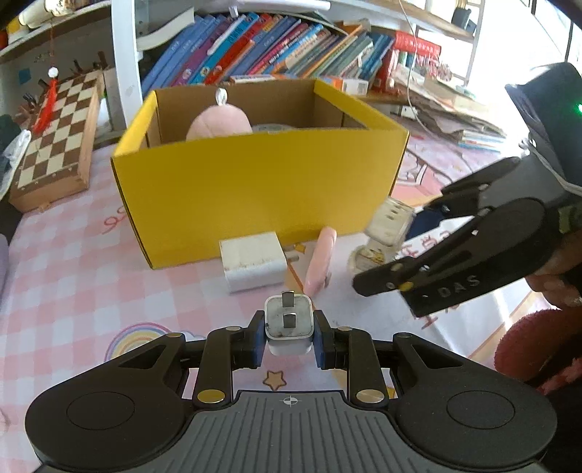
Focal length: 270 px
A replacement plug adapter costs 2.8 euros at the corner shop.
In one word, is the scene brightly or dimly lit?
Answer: Brightly
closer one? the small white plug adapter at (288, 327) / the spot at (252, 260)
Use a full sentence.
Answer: Of the two, the small white plug adapter at (288, 327) and the spot at (252, 260), the one nearest the camera is the small white plug adapter.
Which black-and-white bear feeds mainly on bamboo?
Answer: The giant panda
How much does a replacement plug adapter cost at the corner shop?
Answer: 2.8 euros
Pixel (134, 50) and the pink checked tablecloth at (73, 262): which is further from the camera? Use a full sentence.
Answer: Out of pixel (134, 50) and the pink checked tablecloth at (73, 262), the one further from the camera is pixel (134, 50).
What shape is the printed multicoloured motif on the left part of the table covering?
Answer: It is a curved arch, like a rainbow.
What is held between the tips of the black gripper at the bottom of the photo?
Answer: It is holding a small white object that looks like a plug or adapter.
